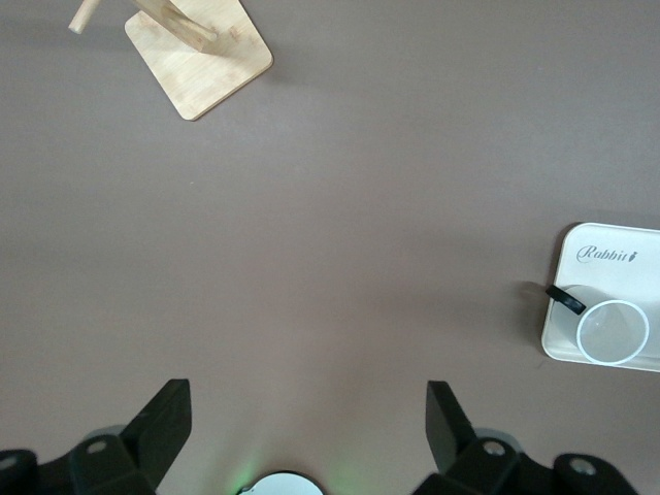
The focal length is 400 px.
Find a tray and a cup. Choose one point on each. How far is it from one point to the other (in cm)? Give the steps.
Tray: pixel (598, 263), depth: about 60.7 cm
Cup: pixel (613, 332), depth: about 55.6 cm
Gap in the image plane: about 9.7 cm
Depth gap = 60.7 - 55.6 = 5.1 cm
Distance = sqrt(gap in the image plane^2 + depth gap^2) = sqrt(9.7^2 + 5.1^2) = 11.0 cm
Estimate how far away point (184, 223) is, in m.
0.627
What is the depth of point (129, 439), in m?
0.114
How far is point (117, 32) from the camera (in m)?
0.580
